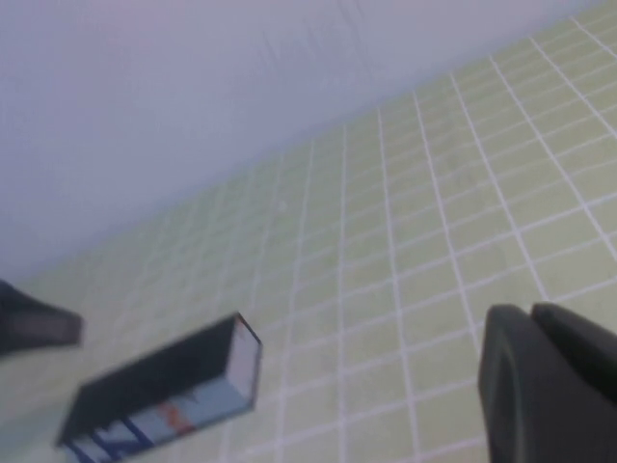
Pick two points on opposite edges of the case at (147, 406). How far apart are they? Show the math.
Real size ≈ 17.2 cm
Opposite edges: (62, 447), (261, 352)
Size in pixels = √((261 - 62)² + (447 - 352)²) = 221 px
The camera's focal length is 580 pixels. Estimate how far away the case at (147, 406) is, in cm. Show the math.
Distance = focal length · real size / size in pixels = 580 · 17.2 / 221 = 45.1 cm
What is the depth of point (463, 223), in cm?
45.6
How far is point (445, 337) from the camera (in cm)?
38.5
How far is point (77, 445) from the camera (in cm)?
46.1
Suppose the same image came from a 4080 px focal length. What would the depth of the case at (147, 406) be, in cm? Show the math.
Distance = focal length · real size / size in pixels = 4080 · 17.2 / 221 = 317.5 cm
